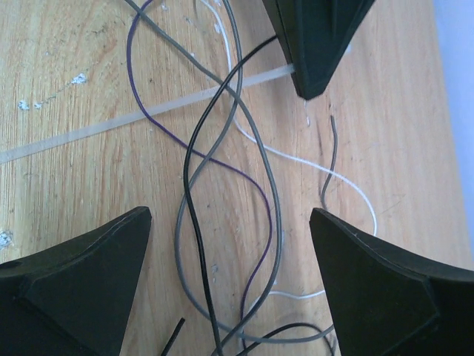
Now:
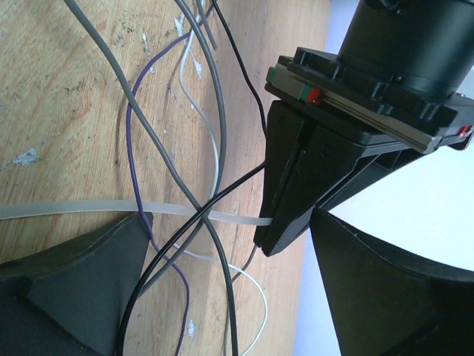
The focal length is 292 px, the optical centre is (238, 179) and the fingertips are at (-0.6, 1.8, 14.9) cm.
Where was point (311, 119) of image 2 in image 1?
out of view
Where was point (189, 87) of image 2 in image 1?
[208, 15]
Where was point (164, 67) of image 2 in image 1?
[176, 3]
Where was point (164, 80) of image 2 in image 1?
[179, 13]
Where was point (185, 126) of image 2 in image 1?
[215, 48]
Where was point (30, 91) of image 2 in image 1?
[70, 37]
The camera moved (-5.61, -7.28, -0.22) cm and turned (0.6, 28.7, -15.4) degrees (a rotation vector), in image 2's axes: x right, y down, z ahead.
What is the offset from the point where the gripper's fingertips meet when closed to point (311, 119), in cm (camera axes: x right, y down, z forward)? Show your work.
In image 1: out of view, so can't triangulate
Depth ≈ 13.3 cm
Right of the camera = (x - centre x) * depth / focal length = (311 - 238) * 13.3 / 292 = 3.3 cm
Down from the camera = (y - centre y) * depth / focal length = (119 - 179) * 13.3 / 292 = -2.7 cm
Offset = (right, down, depth) - fingertips = (3.3, -2.7, 13.3) - (-0.6, 1.8, 14.9) = (3.9, -4.5, -1.6) cm
Would closing now pinch that exact spot? no
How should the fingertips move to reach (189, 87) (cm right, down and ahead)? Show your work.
In image 1: (208, 15)
Lens distortion: small
Without the rotation = (208, 15) rotated by (-0.6, -28.7, 15.4) degrees = (97, -30)
Parallax in y = -30 - 87 = -117 px
Pixels from centre = -30 - 179 = -209 px
Depth = (focal length * move down - pixels from centre * move ahead) / parallax = (292 * (-7.28) - (-209) * (-0.22)) / (-117) = (-2125.76 - 45.98) / (-117) = -2171.74 / (-117) = 18.6 cm
Right of the camera = (x - centre x) * depth / focal length = (189 - 238) * 18.6 / 292 = -3.1 cm
Down from the camera = (y - centre y) * depth / focal length = (87 - 179) * 18.6 / 292 = -5.9 cm
Offset = (right, down, depth) - fingertips = (-3.1, -5.9, 18.6) - (-0.6, 1.8, 14.9) = (-2.5, -7.7, 3.7) cm
Would closing now pinch that exact spot? no
